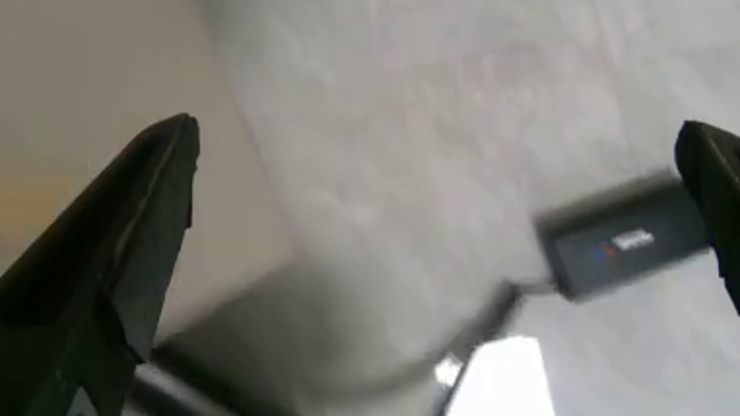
(1) Find the distance between the grey floor at (595, 55) and the camera.
Solution: The grey floor at (595, 55) lies at roughly 812 millimetres from the camera.
(2) How far apart are the grey floor at (595, 55) and point (707, 12) in real space, point to point?
Solution: The segment joining the grey floor at (595, 55) and point (707, 12) has a length of 169 millimetres.
(3) Depth to point (560, 41), please.
Solution: Point (560, 41) appears at a camera distance of 813 millimetres.
(4) Depth reading at point (350, 350)?
Solution: Point (350, 350) sits 817 millimetres from the camera.
(5) Can you measure point (294, 183) to point (603, 306)?
Solution: The actual distance between point (294, 183) and point (603, 306) is close to 420 millimetres.
